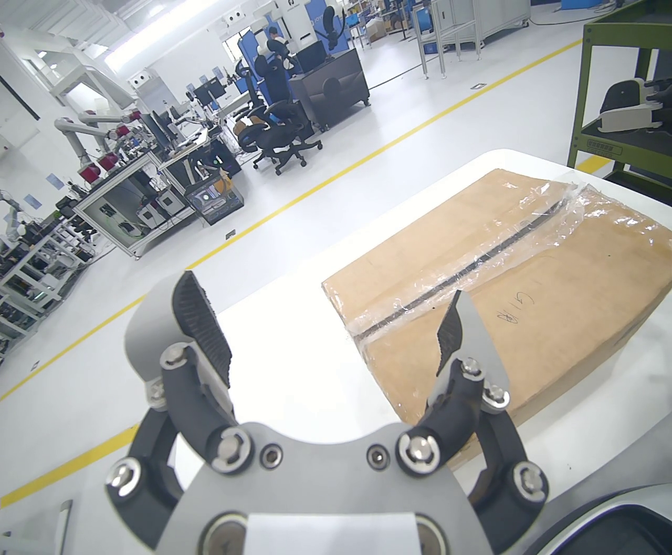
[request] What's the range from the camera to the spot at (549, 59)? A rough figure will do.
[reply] 2.2 meters
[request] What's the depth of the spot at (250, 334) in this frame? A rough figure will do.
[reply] 0.6 meters
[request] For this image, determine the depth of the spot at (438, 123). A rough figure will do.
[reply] 2.2 meters
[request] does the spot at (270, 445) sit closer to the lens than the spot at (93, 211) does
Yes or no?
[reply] yes
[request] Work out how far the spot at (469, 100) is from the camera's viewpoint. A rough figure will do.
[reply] 2.3 meters
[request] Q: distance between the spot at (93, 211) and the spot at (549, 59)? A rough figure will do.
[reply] 5.3 meters
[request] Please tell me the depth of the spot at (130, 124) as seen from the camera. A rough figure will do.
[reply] 2.9 meters
